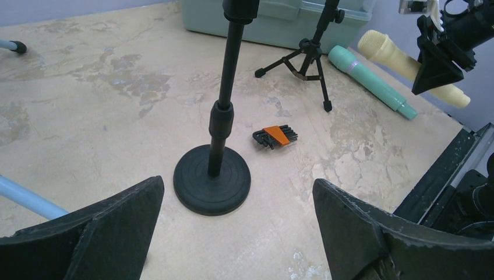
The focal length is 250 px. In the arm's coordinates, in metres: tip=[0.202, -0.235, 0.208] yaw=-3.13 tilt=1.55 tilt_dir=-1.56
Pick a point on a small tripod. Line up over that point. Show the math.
Small tripod: pixel (333, 14)
Spot straight below the gripper: (216, 268)
Offset right in the image ≈ 0.157 m
Offset up in the image ≈ 0.363 m
Image right, in the arm's axes = (cos(yaw), sin(yaw)) = (cos(-3.13), sin(-3.13)) = (-1.000, -0.012)
Image up, in the arm's axes = (-sin(yaw), cos(yaw)) = (0.012, -1.000)
Move = offset right × image right + offset up × image up = 0.157 × (-1.000, -0.012) + 0.363 × (0.012, -1.000) = (-0.153, -0.365) m
Target = tip + move = (0.202, -0.235) + (-0.153, -0.365) = (0.049, -0.600) m
Length of the move = √((-0.153)² + (-0.365)²) = 0.396 m
Lined up before moving (within 0.02 m)? 0.396 ≥ 0.02, so no
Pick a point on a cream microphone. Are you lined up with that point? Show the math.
Cream microphone: pixel (378, 48)
Spot straight below the gripper: (216, 268)
Offset right in the image ≈ 0.241 m
Offset up in the image ≈ 0.323 m
Image right, in the arm's axes = (cos(yaw), sin(yaw)) = (cos(-3.13), sin(-3.13)) = (-1.000, -0.012)
Image up, in the arm's axes = (-sin(yaw), cos(yaw)) = (0.012, -1.000)
Move = offset right × image right + offset up × image up = 0.241 × (-1.000, -0.012) + 0.323 × (0.012, -1.000) = (-0.237, -0.326) m
Target = tip + move = (0.202, -0.235) + (-0.237, -0.326) = (-0.035, -0.561) m
Length of the move = √((-0.237)² + (-0.326)²) = 0.403 m
Lined up (within 0.02 m)? 0.403 ≥ 0.02, so no
